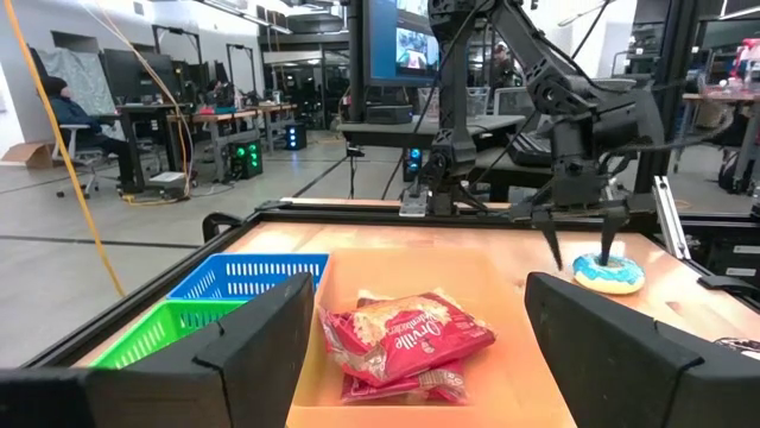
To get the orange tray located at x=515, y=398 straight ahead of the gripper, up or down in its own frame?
Down

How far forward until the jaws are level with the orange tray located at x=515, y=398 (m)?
About 0.156 metres

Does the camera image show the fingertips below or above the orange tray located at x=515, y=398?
Above

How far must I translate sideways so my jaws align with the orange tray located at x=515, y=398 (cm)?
Right by 10.2 centimetres

